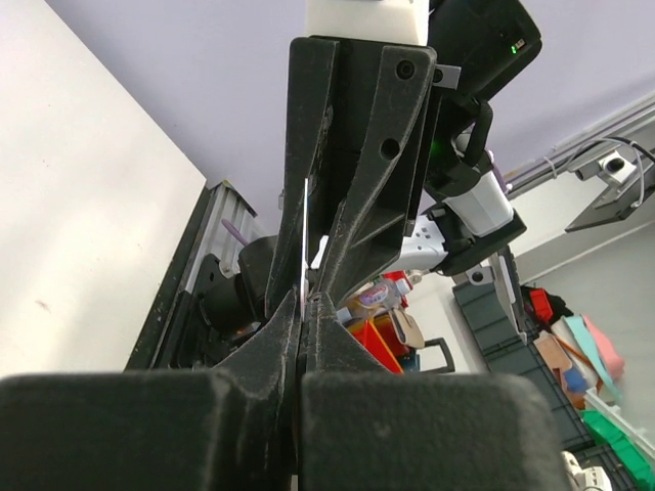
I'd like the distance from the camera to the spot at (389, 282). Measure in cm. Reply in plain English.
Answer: The spot at (389, 282) sits about 79.4 centimeters away.
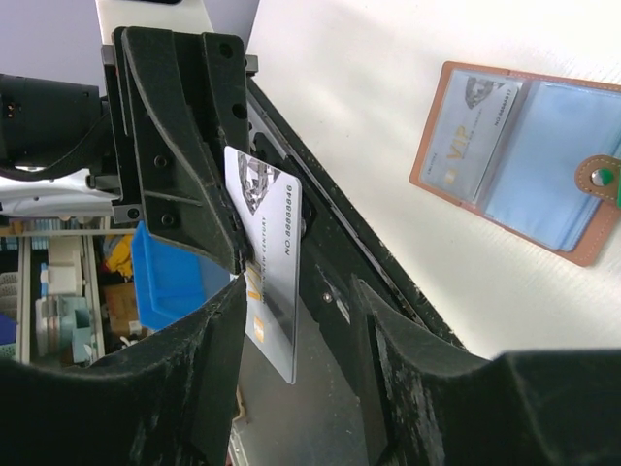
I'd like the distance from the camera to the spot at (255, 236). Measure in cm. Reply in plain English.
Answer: The spot at (255, 236) sits about 14.8 centimeters away.
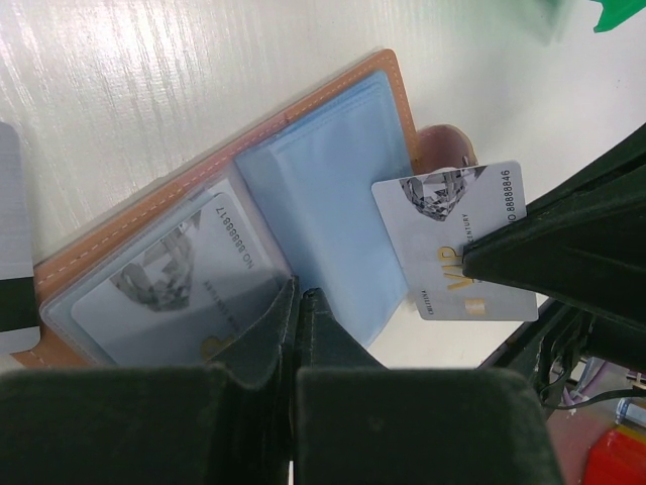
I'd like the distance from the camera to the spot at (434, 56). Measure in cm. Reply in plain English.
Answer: The spot at (434, 56) sits about 17.8 centimeters away.
